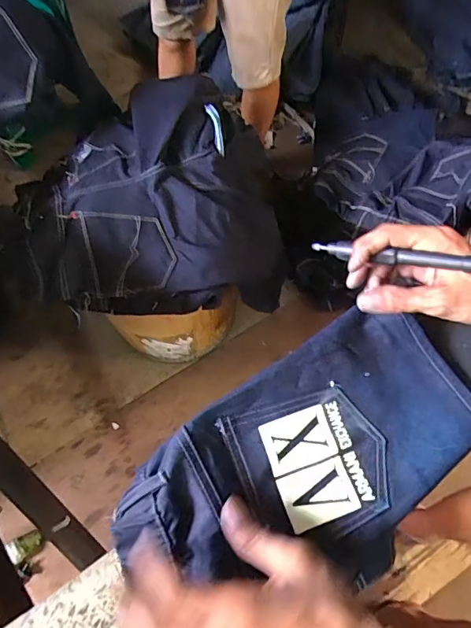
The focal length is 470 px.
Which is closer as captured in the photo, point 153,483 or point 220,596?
point 220,596

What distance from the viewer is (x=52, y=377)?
54.50 inches

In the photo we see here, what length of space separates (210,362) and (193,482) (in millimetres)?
1094

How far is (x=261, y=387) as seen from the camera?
39.9 centimetres

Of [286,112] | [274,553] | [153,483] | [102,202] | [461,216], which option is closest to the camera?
[274,553]

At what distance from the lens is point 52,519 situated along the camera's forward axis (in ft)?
2.225

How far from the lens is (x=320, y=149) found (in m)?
1.690

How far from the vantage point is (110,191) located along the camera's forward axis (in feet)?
2.821

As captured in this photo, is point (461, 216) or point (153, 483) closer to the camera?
point (153, 483)

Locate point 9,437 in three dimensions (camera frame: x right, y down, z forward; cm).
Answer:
(-63.8, 34.7, 132.9)

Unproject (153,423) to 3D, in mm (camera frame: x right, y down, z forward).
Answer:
(-230, 307, 1319)

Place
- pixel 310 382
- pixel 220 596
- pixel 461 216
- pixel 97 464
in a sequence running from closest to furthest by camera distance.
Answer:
pixel 220 596
pixel 310 382
pixel 461 216
pixel 97 464

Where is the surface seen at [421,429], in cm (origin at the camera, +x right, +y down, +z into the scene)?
(16.2, 10.0, 41.0)

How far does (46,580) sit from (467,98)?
2.170m

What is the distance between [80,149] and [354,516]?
0.933 m

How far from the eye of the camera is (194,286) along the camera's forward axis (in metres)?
0.867

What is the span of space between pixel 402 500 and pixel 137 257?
630 mm

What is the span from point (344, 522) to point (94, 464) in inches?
41.63

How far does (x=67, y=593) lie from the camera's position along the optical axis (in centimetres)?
38.3

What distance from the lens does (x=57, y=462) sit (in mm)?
1299

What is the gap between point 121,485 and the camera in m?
1.234

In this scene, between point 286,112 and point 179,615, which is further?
point 286,112

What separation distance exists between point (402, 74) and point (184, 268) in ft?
4.845
